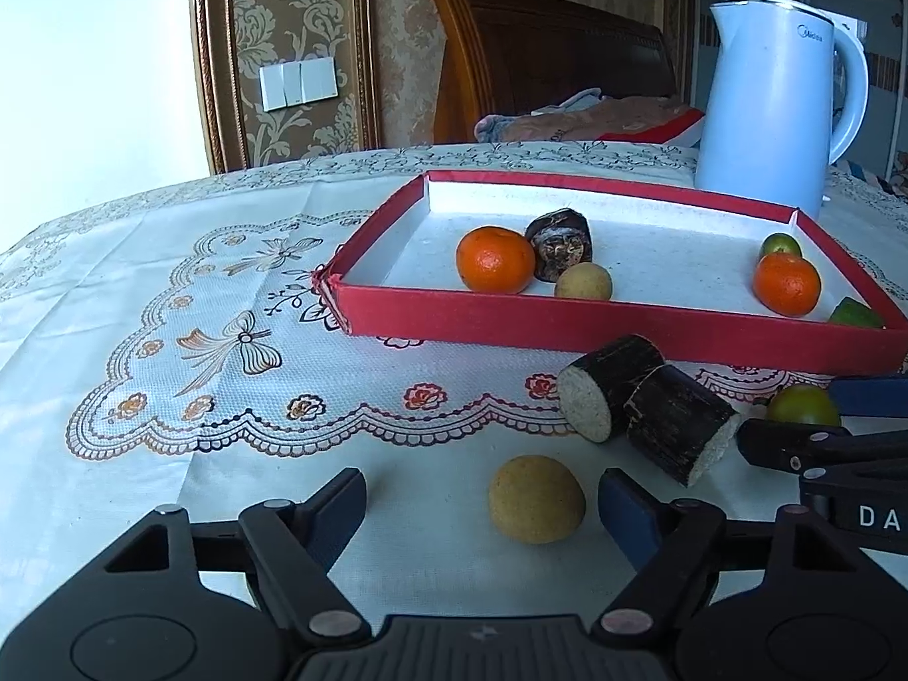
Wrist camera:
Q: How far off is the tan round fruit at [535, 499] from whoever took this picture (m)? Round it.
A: 0.15
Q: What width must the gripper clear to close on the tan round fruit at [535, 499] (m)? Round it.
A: 0.03
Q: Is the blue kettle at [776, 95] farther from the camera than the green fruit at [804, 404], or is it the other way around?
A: blue kettle
